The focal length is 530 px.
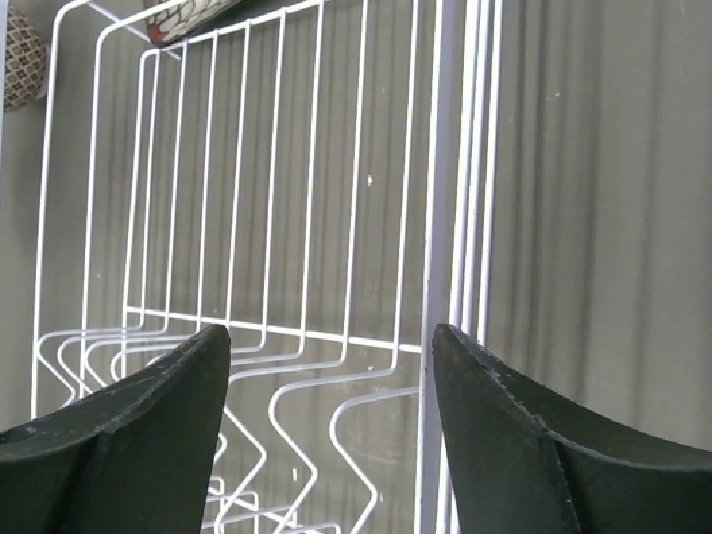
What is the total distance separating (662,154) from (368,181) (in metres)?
0.146

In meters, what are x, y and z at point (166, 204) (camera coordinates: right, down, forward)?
(-0.145, -0.048, 0.401)

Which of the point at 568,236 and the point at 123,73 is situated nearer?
the point at 568,236

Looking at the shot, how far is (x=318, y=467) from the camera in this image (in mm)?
318

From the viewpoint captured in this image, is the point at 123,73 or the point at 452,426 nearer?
the point at 452,426

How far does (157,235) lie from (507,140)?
10.79 inches

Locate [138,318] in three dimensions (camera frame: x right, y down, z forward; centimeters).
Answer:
(-17.3, 4.1, 41.6)

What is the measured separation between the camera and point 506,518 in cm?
8.6

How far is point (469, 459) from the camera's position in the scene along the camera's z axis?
10.8 cm

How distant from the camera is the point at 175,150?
39.2cm

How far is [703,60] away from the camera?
0.218 meters

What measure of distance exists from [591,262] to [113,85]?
406 mm

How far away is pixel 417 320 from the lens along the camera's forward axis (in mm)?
284

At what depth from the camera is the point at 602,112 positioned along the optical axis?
0.782ft

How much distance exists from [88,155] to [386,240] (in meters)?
0.319

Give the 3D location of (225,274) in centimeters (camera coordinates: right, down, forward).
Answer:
(-9.0, 0.5, 36.4)

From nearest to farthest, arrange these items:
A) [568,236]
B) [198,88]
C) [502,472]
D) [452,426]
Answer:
[502,472] < [452,426] < [568,236] < [198,88]

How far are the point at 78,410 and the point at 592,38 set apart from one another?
0.833 feet

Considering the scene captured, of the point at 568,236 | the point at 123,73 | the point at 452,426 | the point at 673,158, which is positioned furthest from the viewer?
the point at 123,73

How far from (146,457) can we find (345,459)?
230 millimetres

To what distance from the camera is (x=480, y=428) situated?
3.96 inches

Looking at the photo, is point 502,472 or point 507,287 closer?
point 502,472

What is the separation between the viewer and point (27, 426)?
0.078 metres
